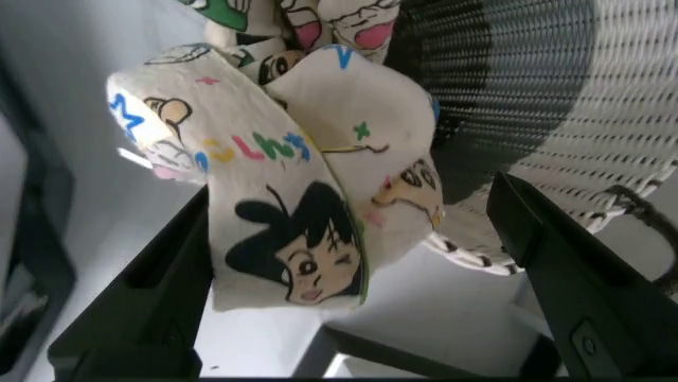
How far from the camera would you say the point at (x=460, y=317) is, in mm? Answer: 917 millimeters
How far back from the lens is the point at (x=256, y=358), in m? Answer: 0.698 meters
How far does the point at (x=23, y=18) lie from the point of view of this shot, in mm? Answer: 445 millimeters
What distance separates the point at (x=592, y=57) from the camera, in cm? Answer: 45.3 centimeters
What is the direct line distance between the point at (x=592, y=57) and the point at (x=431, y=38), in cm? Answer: 23.9 centimeters
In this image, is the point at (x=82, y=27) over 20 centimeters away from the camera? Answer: yep
